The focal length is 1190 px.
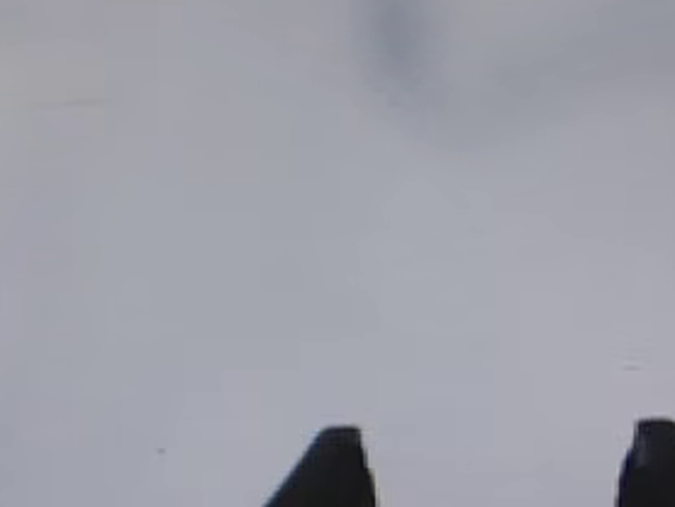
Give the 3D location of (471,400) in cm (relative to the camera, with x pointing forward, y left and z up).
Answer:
(32.1, -3.6, -4.0)

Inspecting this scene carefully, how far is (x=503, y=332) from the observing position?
0.314 m

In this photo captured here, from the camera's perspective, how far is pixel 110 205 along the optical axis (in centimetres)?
33.7

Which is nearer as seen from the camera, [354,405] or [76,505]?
[354,405]

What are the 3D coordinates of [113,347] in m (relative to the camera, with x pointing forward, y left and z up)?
(0.347, 0.061, -0.026)

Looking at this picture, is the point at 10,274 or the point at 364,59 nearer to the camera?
the point at 364,59

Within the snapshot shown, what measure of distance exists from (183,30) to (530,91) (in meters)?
0.092

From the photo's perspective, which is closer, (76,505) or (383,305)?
(383,305)

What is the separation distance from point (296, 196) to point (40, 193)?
72mm

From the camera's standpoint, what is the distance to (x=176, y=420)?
346 millimetres

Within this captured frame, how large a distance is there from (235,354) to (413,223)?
64 millimetres

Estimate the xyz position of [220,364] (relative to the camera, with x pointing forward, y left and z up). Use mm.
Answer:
(339, 32, -30)

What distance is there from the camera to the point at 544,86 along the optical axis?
11.66 inches

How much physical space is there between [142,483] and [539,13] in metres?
0.174

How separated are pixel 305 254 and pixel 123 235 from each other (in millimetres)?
52

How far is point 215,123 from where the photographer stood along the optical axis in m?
0.323

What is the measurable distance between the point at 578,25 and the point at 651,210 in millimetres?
50

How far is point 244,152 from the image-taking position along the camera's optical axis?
323 mm

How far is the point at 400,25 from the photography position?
0.303m

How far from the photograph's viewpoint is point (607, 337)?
1.005ft

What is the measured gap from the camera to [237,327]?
1.099ft
